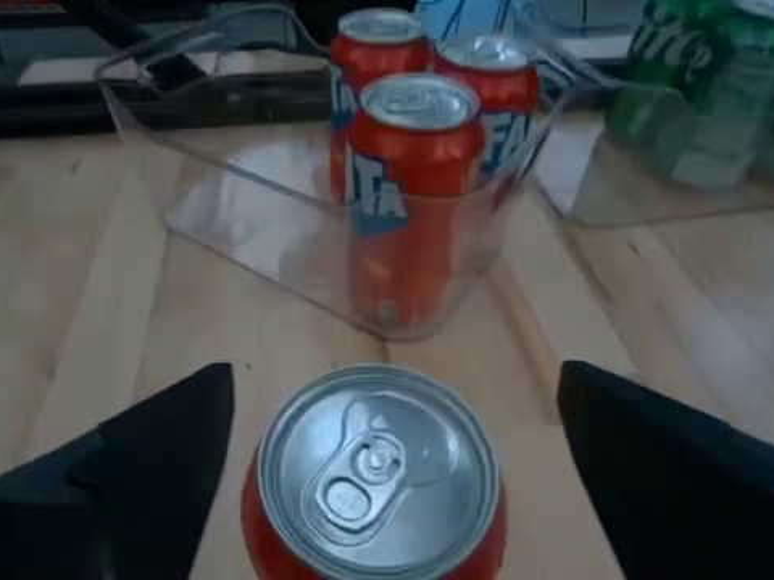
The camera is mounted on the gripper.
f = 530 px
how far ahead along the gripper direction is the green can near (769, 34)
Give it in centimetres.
About 26.4 cm.
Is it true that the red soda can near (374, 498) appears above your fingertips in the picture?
No.
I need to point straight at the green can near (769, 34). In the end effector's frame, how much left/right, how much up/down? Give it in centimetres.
Right 25.8 cm, up 9.4 cm.
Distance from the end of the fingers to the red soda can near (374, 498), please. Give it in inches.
About 1.0 in.
